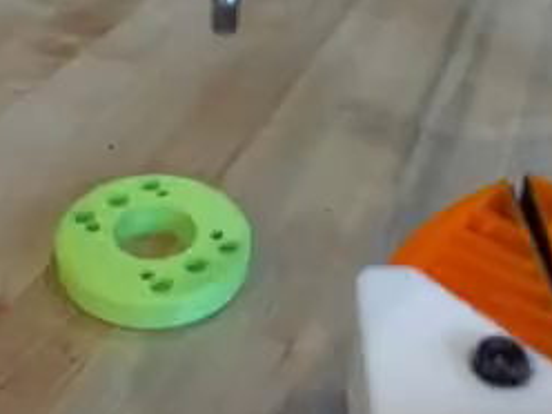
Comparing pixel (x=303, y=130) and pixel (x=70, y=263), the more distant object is pixel (x=303, y=130).
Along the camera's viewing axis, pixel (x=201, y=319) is 37.0 centimetres out.
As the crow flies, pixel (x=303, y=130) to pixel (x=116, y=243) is 16.0 centimetres.
